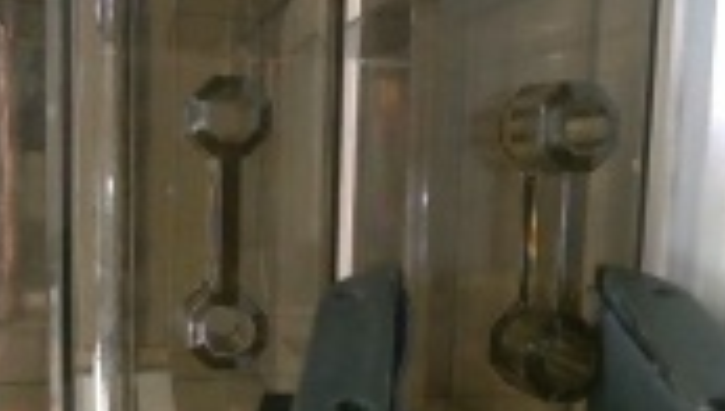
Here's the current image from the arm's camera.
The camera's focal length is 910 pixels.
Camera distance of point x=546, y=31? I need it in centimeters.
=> 9.8
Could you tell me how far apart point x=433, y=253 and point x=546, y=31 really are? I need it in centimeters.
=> 2.7
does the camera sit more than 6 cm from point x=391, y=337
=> Yes.
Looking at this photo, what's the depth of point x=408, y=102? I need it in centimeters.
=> 9.7
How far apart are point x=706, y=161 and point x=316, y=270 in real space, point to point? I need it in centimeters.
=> 4.2
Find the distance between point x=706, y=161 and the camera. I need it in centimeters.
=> 9.1
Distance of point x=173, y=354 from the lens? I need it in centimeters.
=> 9.6
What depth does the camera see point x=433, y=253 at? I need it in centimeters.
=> 9.6
